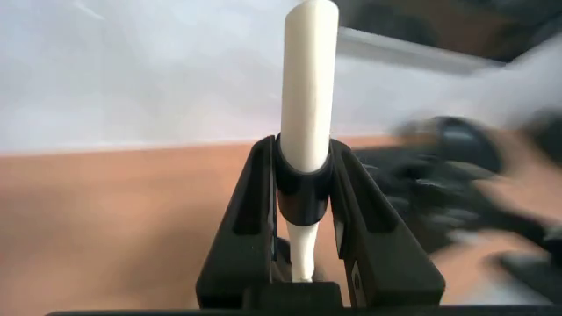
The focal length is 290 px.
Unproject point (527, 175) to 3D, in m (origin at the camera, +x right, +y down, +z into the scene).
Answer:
(1.102, 0.065, 1.244)

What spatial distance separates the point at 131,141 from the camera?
69.4cm

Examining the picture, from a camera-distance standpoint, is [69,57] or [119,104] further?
[119,104]

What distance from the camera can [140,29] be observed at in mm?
527

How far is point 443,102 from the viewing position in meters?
1.232

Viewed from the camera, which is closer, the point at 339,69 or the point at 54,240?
the point at 54,240

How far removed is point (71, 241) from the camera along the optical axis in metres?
0.475

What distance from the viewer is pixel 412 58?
0.926m

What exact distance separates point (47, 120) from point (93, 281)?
0.356m

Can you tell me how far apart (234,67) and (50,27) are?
1.132 ft

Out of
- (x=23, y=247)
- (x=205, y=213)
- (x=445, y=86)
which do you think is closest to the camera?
(x=23, y=247)

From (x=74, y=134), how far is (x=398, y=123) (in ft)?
3.741

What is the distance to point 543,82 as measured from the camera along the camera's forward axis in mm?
1306

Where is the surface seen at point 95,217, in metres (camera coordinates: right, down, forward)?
(-0.346, 0.105, 0.521)

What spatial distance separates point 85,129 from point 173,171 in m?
0.210

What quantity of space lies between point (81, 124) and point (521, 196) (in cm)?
149.1

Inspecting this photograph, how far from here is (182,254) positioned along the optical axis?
52.9 cm

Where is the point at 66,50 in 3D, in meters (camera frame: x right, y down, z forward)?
(-0.384, -0.197, 0.498)

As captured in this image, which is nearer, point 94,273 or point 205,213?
point 94,273

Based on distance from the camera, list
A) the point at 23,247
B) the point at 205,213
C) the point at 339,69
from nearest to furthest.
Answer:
the point at 23,247
the point at 205,213
the point at 339,69

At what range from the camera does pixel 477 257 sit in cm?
79.1

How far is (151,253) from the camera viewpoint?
508 millimetres

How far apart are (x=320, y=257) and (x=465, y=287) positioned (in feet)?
1.370
